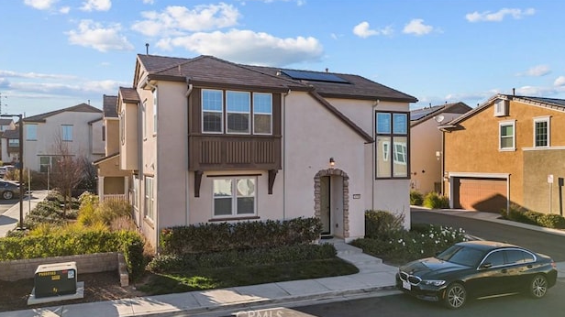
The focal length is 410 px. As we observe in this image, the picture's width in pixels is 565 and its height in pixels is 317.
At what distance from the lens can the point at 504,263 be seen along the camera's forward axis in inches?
411

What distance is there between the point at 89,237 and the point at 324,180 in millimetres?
8750

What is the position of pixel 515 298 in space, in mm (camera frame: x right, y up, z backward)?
(6057, -3644, -10755)

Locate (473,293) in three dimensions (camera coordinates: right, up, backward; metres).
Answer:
(4.61, -3.26, -9.94)

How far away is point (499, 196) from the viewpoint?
26619 millimetres

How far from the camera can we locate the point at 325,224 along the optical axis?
16.7m

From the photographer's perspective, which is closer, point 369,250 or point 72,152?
point 369,250

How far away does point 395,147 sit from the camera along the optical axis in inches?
728

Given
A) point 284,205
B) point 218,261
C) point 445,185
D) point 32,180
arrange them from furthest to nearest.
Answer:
1. point 32,180
2. point 445,185
3. point 284,205
4. point 218,261

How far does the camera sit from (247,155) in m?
13.9

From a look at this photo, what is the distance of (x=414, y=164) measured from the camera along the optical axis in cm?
3291

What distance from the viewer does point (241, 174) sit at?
1437 cm

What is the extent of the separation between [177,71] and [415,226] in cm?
1236

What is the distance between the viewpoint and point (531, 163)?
24.3 m

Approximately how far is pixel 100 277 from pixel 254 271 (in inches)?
172

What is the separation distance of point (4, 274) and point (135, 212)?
8.62m

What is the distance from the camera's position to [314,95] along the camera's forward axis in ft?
51.1

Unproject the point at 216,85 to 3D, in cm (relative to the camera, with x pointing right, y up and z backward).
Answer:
(-217, 238, -1347)

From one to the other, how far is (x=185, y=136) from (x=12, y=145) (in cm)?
6434

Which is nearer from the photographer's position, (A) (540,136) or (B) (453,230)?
(B) (453,230)

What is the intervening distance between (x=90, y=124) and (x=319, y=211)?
33527 mm

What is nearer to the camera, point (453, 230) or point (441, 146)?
point (453, 230)

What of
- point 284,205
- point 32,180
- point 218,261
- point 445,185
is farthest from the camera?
point 32,180
